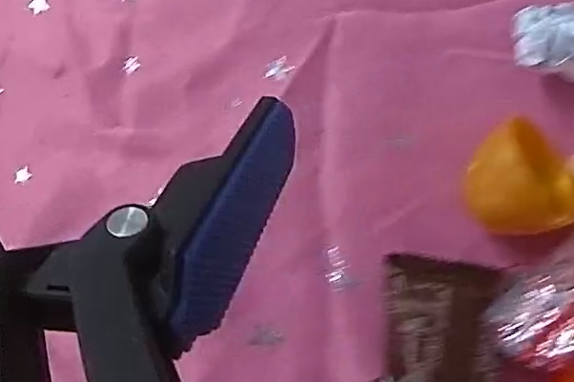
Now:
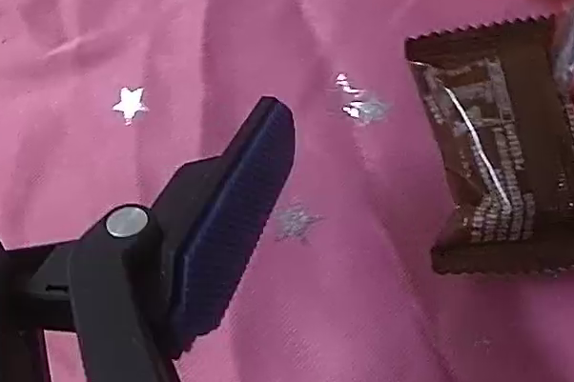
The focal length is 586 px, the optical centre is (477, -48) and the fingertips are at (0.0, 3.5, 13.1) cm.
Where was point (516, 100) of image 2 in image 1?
[452, 320]
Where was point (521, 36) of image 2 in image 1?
[470, 277]
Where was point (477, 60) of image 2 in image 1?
[434, 283]
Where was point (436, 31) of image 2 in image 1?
[411, 253]
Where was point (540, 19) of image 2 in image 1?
[488, 269]
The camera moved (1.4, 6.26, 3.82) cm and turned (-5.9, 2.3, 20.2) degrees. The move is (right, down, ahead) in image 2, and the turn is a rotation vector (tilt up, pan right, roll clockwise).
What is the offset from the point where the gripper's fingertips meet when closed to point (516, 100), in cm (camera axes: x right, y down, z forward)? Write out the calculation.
In image 1: (452, 320)
Lens distortion: too large to triangulate
Depth by eye ≈ 13.0 cm
Right of the camera = (x - centre x) * depth / focal length = (516 - 477) * 13.0 / 586 = 0.9 cm
Down from the camera = (y - centre y) * depth / focal length = (100 - (-48)) * 13.0 / 586 = 3.3 cm
From the fingertips = (right, down, depth) - fingertips = (0.9, 3.3, 13.0) - (0.0, 3.5, 13.1) = (0.9, -0.2, -0.1) cm
Between the fingers? yes
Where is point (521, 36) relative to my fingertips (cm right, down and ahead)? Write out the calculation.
In image 1: (470, 277)
Lens distortion: too large to triangulate
Depth by eye ≈ 13.9 cm
Right of the camera = (x - centre x) * depth / focal length = (521 - 477) * 13.9 / 586 = 1.0 cm
Down from the camera = (y - centre y) * depth / focal length = (36 - (-48)) * 13.9 / 586 = 2.0 cm
From the fingertips = (right, down, depth) - fingertips = (1.0, 2.0, 13.9) - (0.0, 3.5, 13.1) = (1.0, -1.5, 0.8) cm
Between the fingers? maybe
